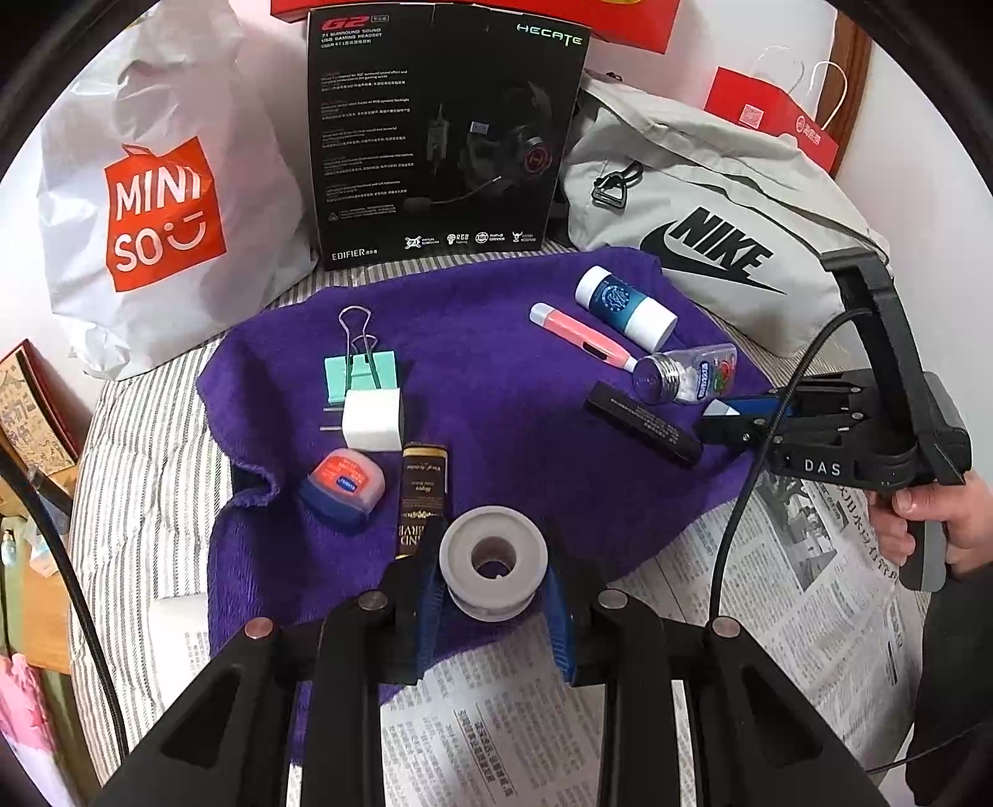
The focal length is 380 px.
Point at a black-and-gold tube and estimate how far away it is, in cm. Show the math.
Location: (421, 491)
Endpoints: (399, 499), (446, 502)
Size in pixels = sqrt((446 - 399)^2 + (502 - 499)^2) = 47 px
Actual size ≈ 2.2 cm
Distance from the camera = focal length * actual size / size in pixels = 380 * 2.2 / 47 = 17.8 cm
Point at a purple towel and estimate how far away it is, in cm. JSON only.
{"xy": [497, 348], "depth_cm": 24.7}
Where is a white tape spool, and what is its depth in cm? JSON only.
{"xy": [493, 559], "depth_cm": 10.2}
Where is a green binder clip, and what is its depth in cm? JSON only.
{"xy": [359, 370], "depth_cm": 20.3}
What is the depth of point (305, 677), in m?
0.064
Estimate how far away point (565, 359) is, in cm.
24.9
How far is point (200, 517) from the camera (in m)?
0.161
